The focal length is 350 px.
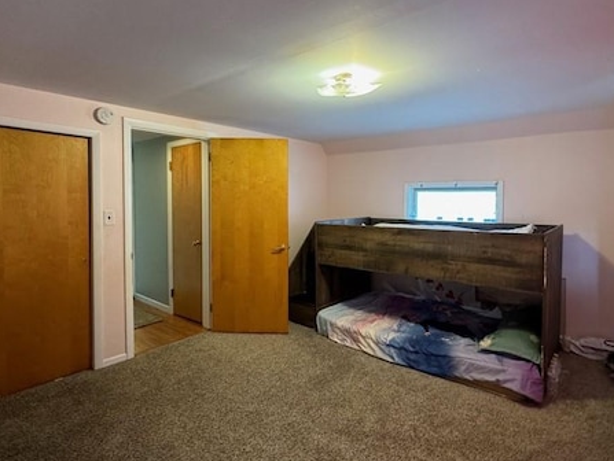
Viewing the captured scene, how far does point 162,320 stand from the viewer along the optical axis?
413 cm

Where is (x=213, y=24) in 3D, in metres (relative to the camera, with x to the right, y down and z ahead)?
(-0.40, -0.90, 1.51)

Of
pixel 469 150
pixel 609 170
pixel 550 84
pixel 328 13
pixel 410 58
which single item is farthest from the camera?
pixel 469 150

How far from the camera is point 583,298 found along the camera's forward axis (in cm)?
309

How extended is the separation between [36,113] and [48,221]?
2.55 ft

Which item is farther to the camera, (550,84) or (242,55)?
(550,84)

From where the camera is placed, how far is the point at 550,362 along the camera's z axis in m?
2.68

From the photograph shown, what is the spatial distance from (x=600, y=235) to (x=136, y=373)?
4.02 meters

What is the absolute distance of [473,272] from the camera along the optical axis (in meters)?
2.62

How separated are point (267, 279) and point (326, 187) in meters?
1.84

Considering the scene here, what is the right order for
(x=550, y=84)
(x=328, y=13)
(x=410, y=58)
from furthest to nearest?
(x=550, y=84), (x=410, y=58), (x=328, y=13)

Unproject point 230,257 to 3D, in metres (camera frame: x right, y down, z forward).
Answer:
(-0.77, 0.26, 3.62)

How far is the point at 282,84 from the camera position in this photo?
89.9 inches

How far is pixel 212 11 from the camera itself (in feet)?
4.63

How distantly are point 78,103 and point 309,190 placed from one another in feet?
8.75

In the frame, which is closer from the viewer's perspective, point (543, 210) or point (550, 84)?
point (550, 84)

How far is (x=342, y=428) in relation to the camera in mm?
2137

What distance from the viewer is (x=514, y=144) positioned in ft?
11.0

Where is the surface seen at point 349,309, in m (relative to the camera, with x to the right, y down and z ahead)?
(0.45, 0.80, 3.68)

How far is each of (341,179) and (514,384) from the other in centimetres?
306

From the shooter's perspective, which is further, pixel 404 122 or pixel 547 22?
pixel 404 122

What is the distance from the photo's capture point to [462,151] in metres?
3.65

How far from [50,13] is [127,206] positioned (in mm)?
1773
